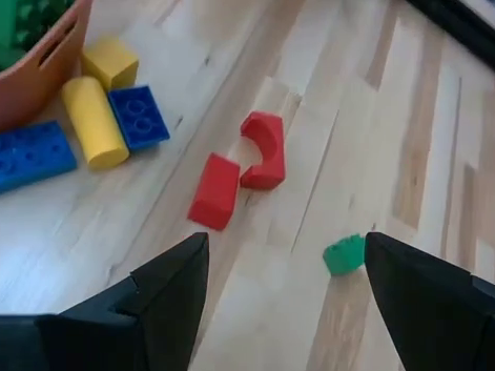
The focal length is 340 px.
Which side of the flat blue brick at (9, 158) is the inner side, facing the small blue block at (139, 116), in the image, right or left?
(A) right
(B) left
A
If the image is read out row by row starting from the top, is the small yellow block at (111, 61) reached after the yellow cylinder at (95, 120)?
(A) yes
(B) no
B
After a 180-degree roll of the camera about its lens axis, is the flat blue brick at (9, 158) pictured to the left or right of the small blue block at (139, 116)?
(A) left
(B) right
B
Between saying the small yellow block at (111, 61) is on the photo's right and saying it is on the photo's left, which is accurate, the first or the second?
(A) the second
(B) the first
A
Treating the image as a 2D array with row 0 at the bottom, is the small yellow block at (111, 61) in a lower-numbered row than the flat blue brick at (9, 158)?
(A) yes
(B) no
B
